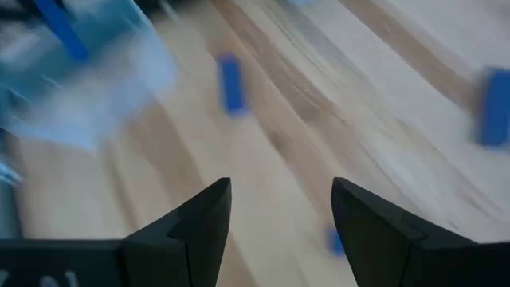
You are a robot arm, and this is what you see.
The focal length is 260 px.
Q1. The dark blue block seen at <495, 120> is how far from the camera?
A1. 234mm

Q2. Left or right: where is the dark blue block seen at <495, 120> relative to the jaws?
A2. right

